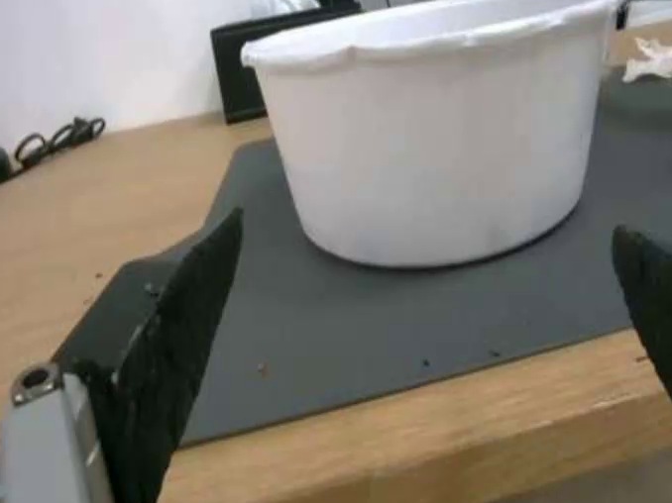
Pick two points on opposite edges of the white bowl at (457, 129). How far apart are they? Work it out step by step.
Physical size ~ 17.6 cm
Edges: (282, 160), (596, 105)
Size in pixels = sqrt((596 - 282)**2 + (160 - 105)**2) = 319 px
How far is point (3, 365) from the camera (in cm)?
25.6
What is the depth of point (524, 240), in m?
0.26
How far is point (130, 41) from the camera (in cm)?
72.3
